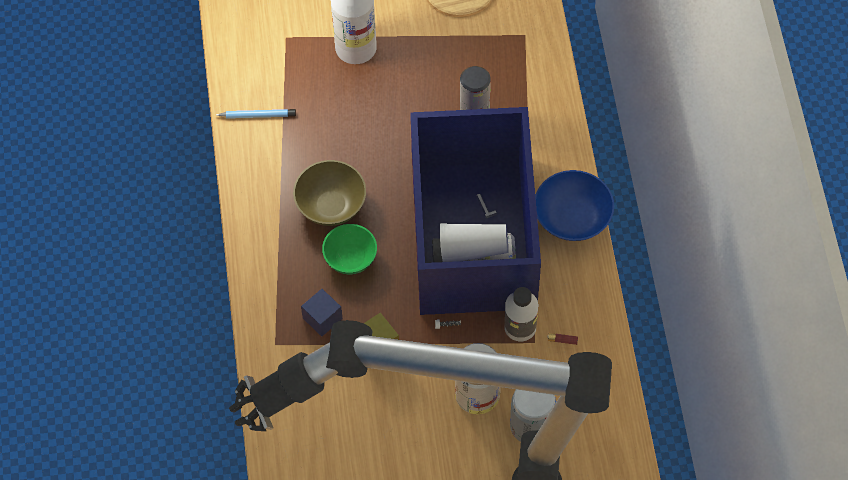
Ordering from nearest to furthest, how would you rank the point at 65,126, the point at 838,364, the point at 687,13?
1. the point at 838,364
2. the point at 687,13
3. the point at 65,126

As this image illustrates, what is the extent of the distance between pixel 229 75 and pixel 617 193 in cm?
112.7

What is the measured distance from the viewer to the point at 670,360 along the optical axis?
4.241 m

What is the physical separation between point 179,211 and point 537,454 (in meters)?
1.573

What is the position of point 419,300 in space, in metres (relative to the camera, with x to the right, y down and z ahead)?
(-0.008, 0.102, 3.371)

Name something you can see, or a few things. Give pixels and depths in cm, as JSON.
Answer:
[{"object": "block", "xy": [321, 312], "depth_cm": 336.3}, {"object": "marker", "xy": [258, 113], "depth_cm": 358.9}]

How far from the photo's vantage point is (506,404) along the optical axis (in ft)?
10.936

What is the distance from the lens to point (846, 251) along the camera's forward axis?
4.357 metres

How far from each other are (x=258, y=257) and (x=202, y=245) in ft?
3.074

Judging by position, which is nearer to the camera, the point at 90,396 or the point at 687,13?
the point at 687,13

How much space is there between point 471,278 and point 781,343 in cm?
51.3

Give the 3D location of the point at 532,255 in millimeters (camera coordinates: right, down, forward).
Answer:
(179, 25, 3297)

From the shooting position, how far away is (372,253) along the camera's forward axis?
3448 millimetres

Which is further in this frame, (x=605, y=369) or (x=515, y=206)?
(x=515, y=206)

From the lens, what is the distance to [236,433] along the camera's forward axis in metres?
4.175

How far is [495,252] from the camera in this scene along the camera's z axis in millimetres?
3321

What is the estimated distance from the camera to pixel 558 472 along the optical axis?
10.264 feet

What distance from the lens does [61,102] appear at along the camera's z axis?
4.561m
